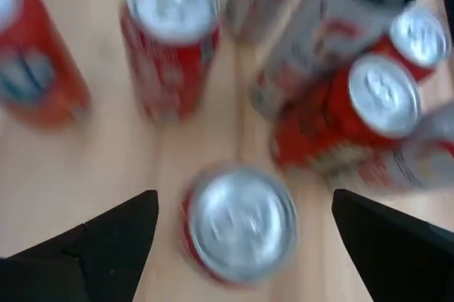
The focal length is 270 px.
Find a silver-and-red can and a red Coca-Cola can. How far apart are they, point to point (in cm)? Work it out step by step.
Silver-and-red can: pixel (445, 158), depth: about 16.5 cm
Red Coca-Cola can: pixel (356, 113), depth: about 16.8 cm
Difference across the image: about 5.9 cm
Depth difference = 16.8 - 16.5 = 0.3 cm
Straight-line distance = sqrt(difference across the image^2 + depth difference^2) = sqrt(5.9^2 + 0.3^2) = 5.9 cm
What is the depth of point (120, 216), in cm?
7.9
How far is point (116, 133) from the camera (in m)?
0.253
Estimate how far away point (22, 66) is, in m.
0.155
